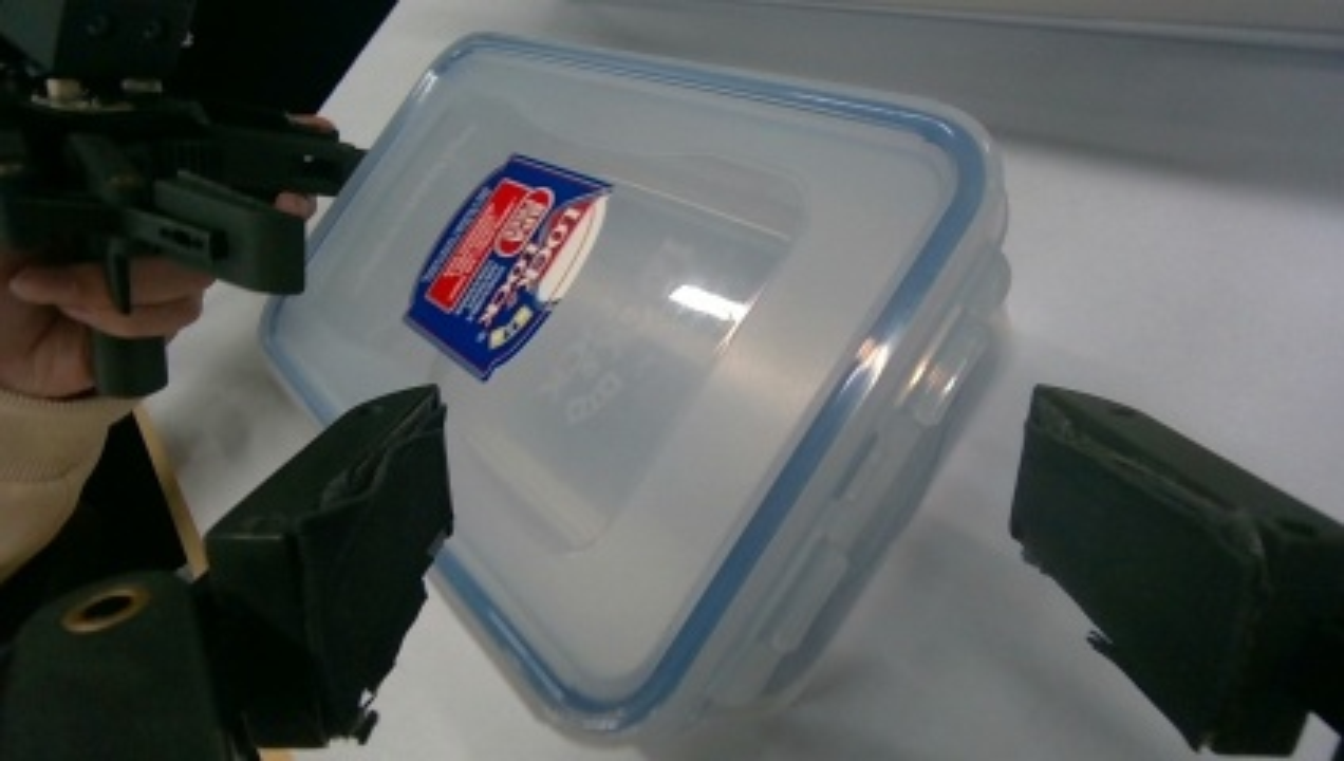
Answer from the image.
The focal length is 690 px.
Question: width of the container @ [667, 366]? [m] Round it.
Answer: 0.12 metres, roughly.

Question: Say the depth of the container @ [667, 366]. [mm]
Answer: 125 millimetres from the camera.

